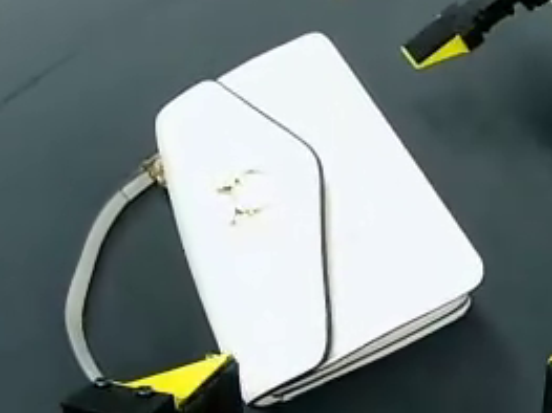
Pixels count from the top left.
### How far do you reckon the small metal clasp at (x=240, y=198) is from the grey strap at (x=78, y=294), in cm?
15.5 cm

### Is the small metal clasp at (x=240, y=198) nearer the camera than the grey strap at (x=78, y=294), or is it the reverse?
the small metal clasp

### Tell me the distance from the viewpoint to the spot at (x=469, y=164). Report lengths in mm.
283 mm

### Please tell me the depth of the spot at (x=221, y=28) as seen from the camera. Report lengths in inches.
16.1 in

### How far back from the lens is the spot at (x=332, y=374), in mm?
217 mm

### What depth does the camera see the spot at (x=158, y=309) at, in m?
0.282 m

